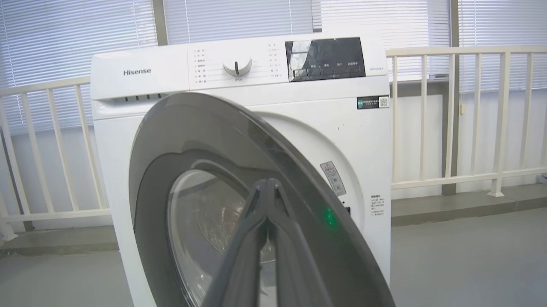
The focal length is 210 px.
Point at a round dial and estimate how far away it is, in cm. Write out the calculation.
Location: (236, 64)
Endpoints: (223, 66), (251, 66)
Size in the image = 251 - 223 = 28 px
True size ~ 5.4 cm
Depth = focal length * true size / size in the image = 210 * 5.4 / 28 = 40.5 cm
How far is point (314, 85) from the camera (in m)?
0.423
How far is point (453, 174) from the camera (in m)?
1.404
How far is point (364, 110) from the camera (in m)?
0.423
